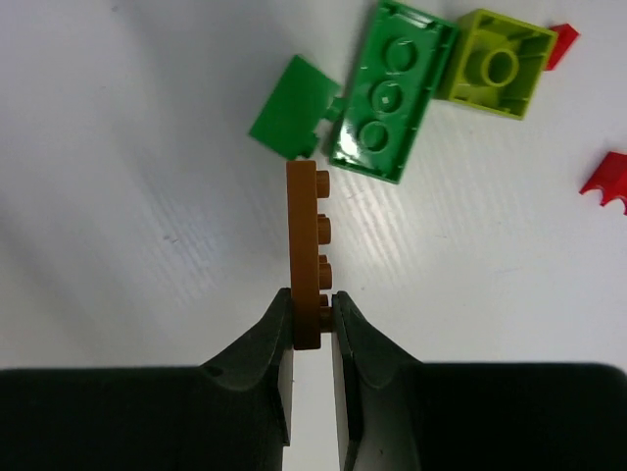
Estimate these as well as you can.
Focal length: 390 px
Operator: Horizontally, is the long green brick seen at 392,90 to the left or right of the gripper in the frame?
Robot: right
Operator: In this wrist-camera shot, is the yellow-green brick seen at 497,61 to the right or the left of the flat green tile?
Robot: right
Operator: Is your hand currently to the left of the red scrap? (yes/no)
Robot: yes
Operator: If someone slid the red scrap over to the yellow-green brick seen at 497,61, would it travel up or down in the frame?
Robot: up
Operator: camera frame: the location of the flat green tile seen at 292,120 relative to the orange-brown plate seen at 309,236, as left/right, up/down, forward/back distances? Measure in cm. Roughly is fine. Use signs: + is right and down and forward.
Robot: [-1, -4, 1]
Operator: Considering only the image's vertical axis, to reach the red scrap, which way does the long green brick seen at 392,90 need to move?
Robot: down
